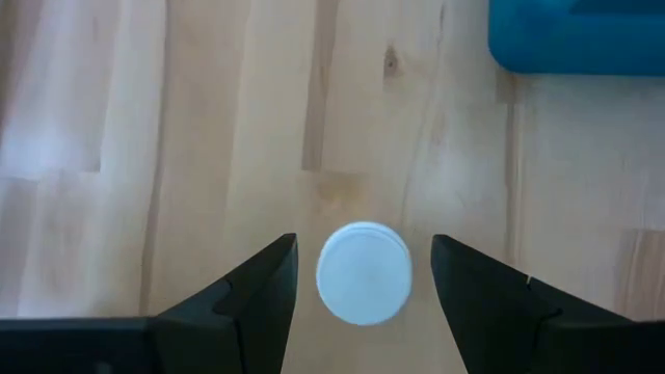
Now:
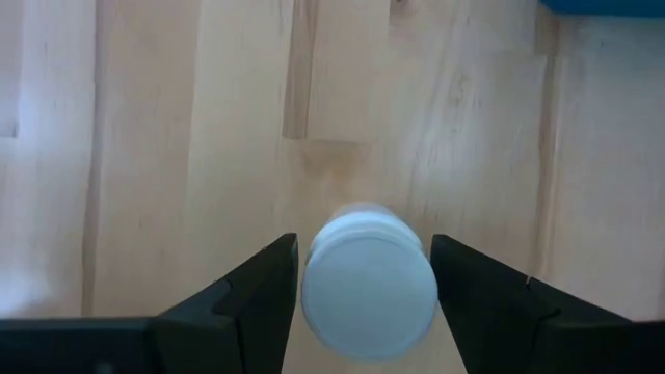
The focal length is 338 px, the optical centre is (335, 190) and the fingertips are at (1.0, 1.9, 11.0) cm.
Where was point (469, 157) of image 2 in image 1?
[449, 183]
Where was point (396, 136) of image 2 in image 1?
[390, 168]
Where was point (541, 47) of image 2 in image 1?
[502, 97]
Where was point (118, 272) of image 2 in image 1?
[170, 278]
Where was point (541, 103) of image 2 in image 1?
[505, 140]
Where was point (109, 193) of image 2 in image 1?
[166, 215]
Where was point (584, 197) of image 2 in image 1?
[545, 214]
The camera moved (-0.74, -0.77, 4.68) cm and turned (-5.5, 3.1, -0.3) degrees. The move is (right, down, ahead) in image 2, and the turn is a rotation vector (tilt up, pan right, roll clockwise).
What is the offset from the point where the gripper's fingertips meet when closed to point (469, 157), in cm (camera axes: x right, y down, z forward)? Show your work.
Same point in image 1: (449, 183)
Lens distortion: small
With the camera's turn undone = (449, 183) rotated by (5.5, -3.1, 0.3) degrees = (430, 151)
Shift in x = 430 - 469 = -39 px
Pixels from centre = 430 - 335 = 95 px
Depth = (focal length × move right - pixels from centre × move ahead) / shift = (338 × (-0.74) - 95 × 4.68) / (-39) = (-250.12 - 444.6) / (-39) = -694.72 / (-39) = 17.8 cm
Right of the camera = (x - centre x) × depth / focal length = (469 - 335) × 17.8 / 338 = 7.1 cm
Down from the camera = (y - centre y) × depth / focal length = (157 - 190) × 17.8 / 338 = -1.7 cm
From the fingertips = (right, down, depth) - fingertips = (7.1, -1.7, 17.8) - (1.0, 1.9, 11.0) = (6.1, -3.6, 6.8) cm
Between the fingers? no
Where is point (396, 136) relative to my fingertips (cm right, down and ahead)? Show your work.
Same point in image 1: (390, 168)
Lens distortion: small
With the camera's turn undone = (390, 168) rotated by (5.5, -3.1, 0.3) degrees = (372, 136)
Shift in x = 372 - 396 = -24 px
Pixels from centre = 372 - 335 = 37 px
Depth = (focal length × move right - pixels from centre × move ahead) / shift = (338 × (-0.74) - 37 × 4.68) / (-24) = (-250.12 - 173.16) / (-24) = -423.28 / (-24) = 17.6 cm
Right of the camera = (x - centre x) × depth / focal length = (396 - 335) × 17.6 / 338 = 3.2 cm
Down from the camera = (y - centre y) × depth / focal length = (136 - 190) × 17.6 / 338 = -2.8 cm
From the fingertips = (right, down, depth) - fingertips = (3.2, -2.8, 17.6) - (1.0, 1.9, 11.0) = (2.2, -4.7, 6.6) cm
Between the fingers? no
